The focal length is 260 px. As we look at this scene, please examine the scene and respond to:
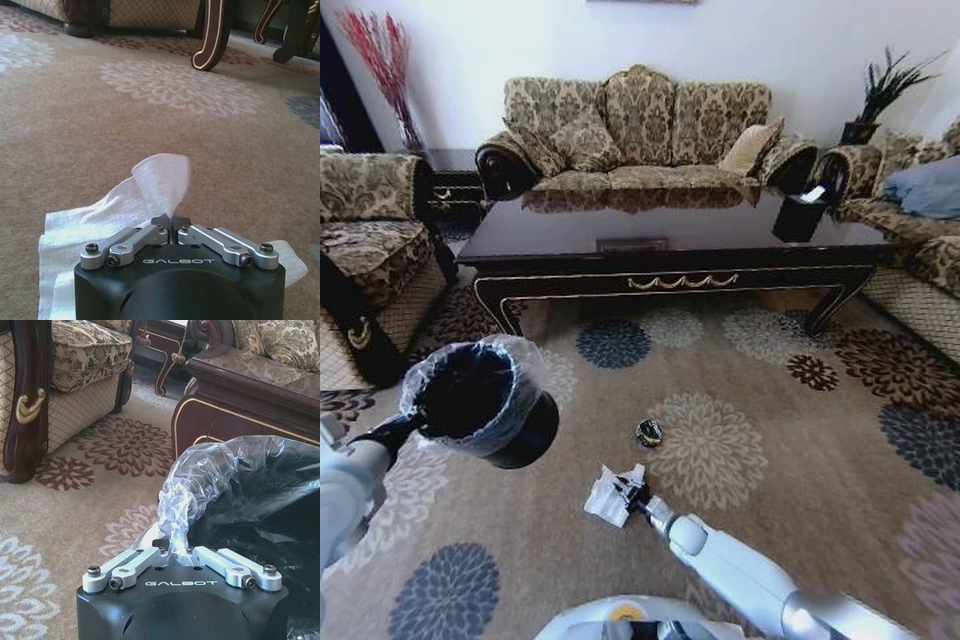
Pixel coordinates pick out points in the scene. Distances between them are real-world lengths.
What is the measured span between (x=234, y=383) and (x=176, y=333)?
1.34 meters

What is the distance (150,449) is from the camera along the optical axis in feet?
4.32

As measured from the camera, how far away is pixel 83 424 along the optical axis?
1180 mm

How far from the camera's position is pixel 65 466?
1025 millimetres

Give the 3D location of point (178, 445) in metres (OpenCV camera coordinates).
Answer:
(0.059, -0.110, 0.850)

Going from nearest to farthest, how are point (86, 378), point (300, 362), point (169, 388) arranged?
point (86, 378) < point (300, 362) < point (169, 388)

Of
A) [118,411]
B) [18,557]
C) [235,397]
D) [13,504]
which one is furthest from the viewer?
[118,411]

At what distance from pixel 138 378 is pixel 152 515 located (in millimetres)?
1736

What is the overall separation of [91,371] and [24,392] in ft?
0.93

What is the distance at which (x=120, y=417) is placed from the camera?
5.022 ft

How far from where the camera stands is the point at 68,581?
64.6cm

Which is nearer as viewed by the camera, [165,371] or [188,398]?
[188,398]

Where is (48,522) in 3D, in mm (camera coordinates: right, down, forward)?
(-334, 129, 779)

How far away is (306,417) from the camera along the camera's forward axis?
2.288ft

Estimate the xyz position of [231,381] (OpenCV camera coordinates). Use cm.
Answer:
(18.6, -25.7, 68.2)

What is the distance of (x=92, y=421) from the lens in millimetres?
1268

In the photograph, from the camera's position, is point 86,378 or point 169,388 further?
point 169,388

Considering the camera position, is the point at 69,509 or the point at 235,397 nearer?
the point at 235,397

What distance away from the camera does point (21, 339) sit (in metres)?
0.65

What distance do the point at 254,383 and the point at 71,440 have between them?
828 millimetres

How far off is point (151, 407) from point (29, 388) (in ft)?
3.77

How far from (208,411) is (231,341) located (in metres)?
1.20

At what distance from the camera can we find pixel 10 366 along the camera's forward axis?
26.24 inches
